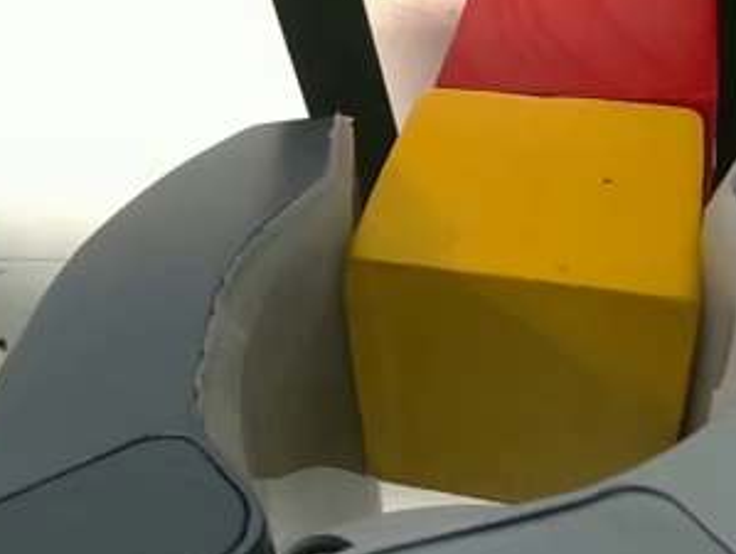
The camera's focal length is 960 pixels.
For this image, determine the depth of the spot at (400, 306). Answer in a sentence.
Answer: The range from the camera to the spot at (400, 306) is 10.8 centimeters.
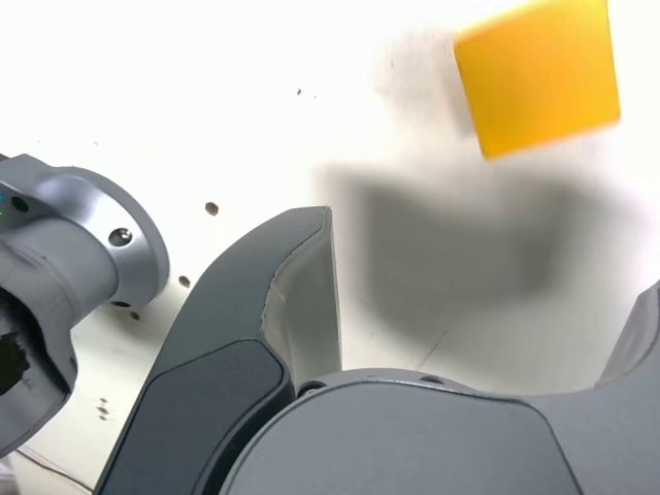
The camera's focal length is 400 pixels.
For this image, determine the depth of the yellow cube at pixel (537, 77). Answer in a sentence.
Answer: The range from the camera to the yellow cube at pixel (537, 77) is 12.1 centimeters.
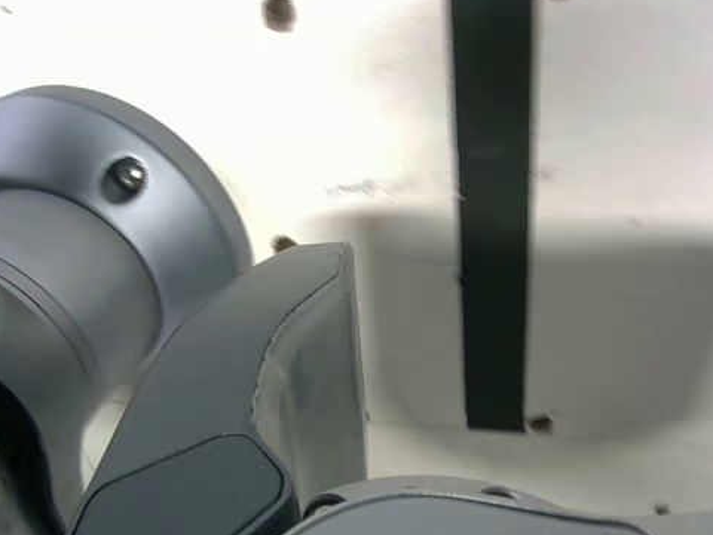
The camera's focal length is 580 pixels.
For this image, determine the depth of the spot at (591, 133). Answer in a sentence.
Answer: The range from the camera to the spot at (591, 133) is 14.4 centimeters.
